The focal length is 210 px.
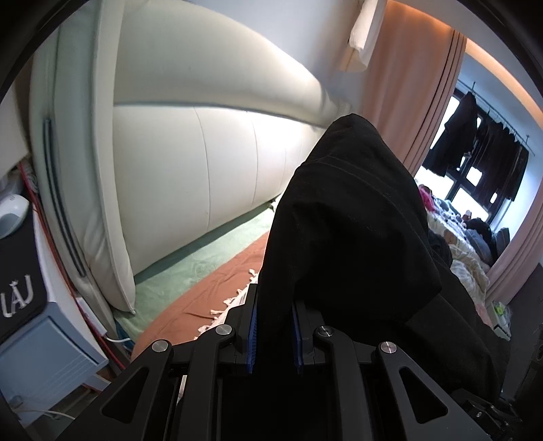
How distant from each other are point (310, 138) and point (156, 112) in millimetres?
856

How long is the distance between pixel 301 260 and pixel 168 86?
0.46 metres

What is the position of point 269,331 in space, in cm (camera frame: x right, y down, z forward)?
(-0.1, 4.6, 9.2)

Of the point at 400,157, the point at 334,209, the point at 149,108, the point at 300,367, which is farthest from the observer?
the point at 400,157

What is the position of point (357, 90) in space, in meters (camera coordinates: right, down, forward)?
(0.649, -1.122, 1.217)

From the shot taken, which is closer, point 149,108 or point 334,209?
point 334,209

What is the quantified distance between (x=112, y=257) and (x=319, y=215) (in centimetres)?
35.2

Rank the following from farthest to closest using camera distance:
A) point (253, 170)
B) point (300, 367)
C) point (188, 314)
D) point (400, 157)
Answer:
point (400, 157)
point (253, 170)
point (188, 314)
point (300, 367)

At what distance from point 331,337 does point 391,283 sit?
0.05 metres

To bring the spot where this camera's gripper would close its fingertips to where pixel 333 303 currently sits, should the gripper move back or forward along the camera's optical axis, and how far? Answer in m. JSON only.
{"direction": "back", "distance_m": 0.031}

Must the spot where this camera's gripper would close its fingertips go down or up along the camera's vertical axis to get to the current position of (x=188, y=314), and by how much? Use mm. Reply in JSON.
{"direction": "down", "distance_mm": 139}

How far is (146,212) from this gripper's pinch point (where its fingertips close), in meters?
0.34

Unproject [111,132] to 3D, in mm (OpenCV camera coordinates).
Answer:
(-263, -169, 233)

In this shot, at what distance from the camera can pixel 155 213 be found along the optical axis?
372 millimetres

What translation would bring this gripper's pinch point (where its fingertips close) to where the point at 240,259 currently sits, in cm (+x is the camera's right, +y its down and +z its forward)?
(-9.5, 3.5, 47.7)

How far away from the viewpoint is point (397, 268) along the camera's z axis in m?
0.09

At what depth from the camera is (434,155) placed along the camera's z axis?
1364 mm

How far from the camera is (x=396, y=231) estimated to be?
0.09 m

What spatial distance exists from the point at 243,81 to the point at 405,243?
1.903 feet

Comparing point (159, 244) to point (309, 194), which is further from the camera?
point (159, 244)

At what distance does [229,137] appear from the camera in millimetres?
485

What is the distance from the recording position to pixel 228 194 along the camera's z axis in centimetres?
56.7

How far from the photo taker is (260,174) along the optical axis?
674 mm

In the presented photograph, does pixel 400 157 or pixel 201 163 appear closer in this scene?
pixel 201 163

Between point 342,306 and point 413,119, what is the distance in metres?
1.66

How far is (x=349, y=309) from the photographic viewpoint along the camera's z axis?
0.10 m

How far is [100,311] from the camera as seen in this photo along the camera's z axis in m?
0.29
